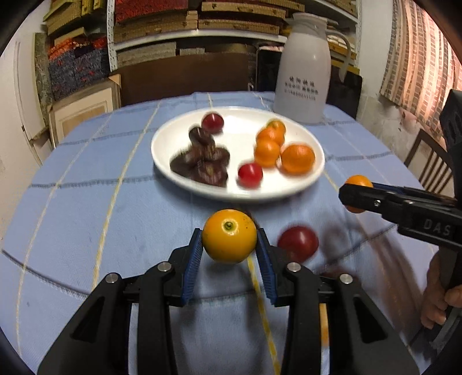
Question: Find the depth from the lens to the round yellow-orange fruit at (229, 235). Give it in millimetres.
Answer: approximately 99mm

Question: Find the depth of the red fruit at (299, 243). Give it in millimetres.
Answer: approximately 133mm

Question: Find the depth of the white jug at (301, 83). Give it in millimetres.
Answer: approximately 332mm

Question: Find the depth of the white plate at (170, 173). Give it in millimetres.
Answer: approximately 182mm

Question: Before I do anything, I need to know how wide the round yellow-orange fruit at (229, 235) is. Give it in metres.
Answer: approximately 0.033m

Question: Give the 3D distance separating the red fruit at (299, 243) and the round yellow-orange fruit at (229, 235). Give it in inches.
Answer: approximately 2.7in

